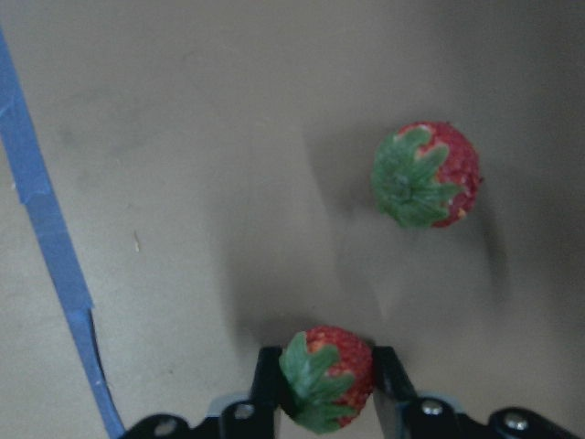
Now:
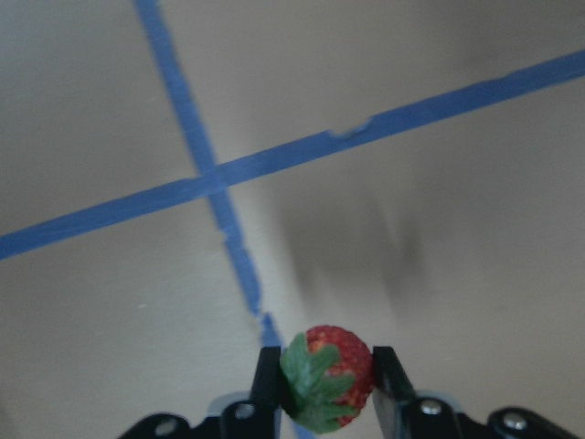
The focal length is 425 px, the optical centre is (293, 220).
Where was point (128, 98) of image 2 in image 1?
out of view
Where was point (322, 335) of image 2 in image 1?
moved
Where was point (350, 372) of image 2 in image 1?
moved
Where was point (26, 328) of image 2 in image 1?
out of view
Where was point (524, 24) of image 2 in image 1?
out of view
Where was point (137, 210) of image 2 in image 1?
out of view
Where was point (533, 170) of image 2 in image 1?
out of view
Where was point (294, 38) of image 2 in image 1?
out of view
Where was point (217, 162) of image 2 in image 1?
out of view
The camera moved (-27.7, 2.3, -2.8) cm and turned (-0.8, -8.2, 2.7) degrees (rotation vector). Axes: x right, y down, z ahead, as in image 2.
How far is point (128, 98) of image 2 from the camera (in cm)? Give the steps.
Match in image 1: out of view, so can't triangulate
Depth by eye ≈ 17.6 cm
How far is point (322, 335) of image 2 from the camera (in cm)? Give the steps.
Match in image 1: it moved, so can't triangulate
Depth by eye ≈ 13.8 cm
